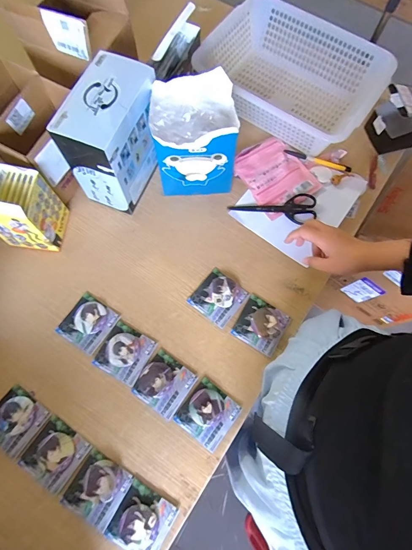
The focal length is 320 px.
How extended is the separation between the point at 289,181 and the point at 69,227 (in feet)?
1.484

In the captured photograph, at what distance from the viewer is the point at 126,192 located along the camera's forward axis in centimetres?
59.1

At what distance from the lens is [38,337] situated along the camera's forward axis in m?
0.576

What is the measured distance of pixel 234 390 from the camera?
0.548 metres

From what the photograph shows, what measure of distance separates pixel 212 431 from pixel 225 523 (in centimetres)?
80.2

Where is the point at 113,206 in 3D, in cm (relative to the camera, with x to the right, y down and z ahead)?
(-18.3, -13.5, 63.8)

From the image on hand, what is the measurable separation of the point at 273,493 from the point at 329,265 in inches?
12.14

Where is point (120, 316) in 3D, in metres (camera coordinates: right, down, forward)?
(-0.155, 0.074, 0.585)

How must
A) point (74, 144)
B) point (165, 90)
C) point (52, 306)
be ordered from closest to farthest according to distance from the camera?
point (74, 144), point (165, 90), point (52, 306)

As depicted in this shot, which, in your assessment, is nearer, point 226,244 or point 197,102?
point 197,102

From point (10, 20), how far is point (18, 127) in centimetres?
19.4

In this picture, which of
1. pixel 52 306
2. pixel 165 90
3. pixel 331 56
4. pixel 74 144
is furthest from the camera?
pixel 331 56

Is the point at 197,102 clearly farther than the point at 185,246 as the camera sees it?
No

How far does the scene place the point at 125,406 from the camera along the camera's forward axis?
54.2 cm

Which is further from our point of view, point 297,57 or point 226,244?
point 297,57

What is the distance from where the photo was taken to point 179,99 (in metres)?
0.555

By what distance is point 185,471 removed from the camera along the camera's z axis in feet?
1.686

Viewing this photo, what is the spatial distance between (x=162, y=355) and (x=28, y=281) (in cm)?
29.5

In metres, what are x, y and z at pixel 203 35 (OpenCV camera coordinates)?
(-0.006, -0.634, 0.857)

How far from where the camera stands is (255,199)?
65.4cm

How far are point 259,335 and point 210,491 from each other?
0.835 metres

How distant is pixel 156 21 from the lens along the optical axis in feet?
3.029

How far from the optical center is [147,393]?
0.535 m
